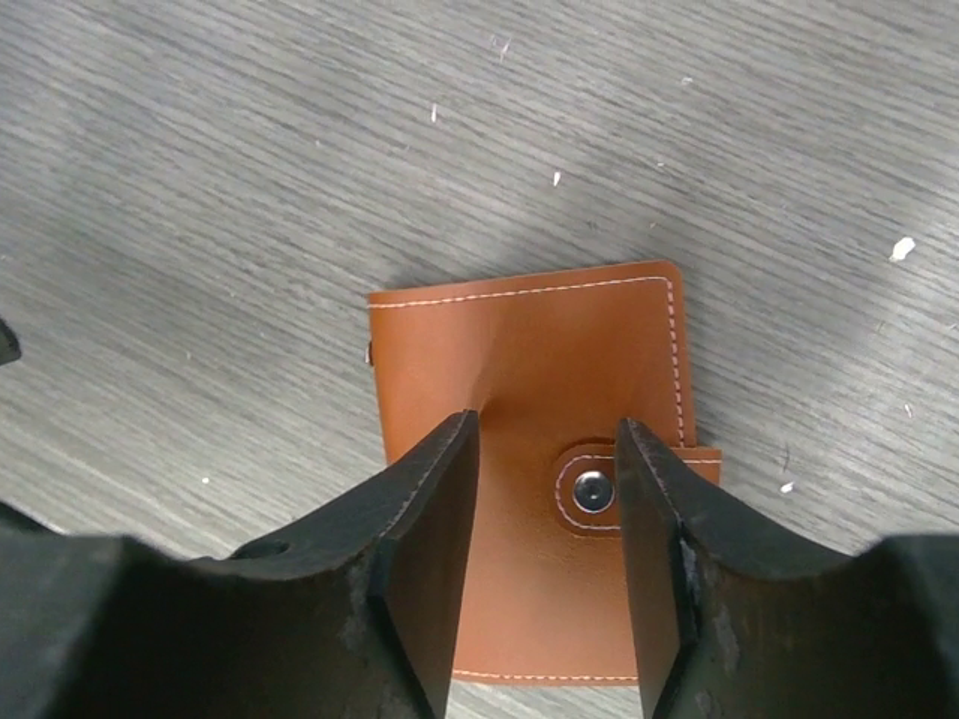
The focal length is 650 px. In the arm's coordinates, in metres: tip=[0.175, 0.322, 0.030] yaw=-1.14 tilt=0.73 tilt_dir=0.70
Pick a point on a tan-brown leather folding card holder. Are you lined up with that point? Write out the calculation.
Tan-brown leather folding card holder: at (552, 351)
Spot straight below the gripper: (545, 430)
Offset right in the picture ≈ 0.002 m
Offset up in the picture ≈ 0.018 m
Picture right, in the arm's axes = (cos(yaw), sin(yaw)) = (cos(-1.14), sin(-1.14)) = (0.418, -0.909)
Picture up, in the arm's axes = (-sin(yaw), cos(yaw)) = (0.909, 0.418)
Move = offset right × picture right + offset up × picture up = 0.002 × (0.418, -0.909) + 0.018 × (0.909, 0.418) = (0.017, 0.006) m
New position = tip + move = (0.175, 0.322) + (0.017, 0.006) = (0.192, 0.328) m
Distance to move = √(0.017² + 0.006²) = 0.018 m
Lined up (within 0.02 m)? 0.018 < 0.02, so yes
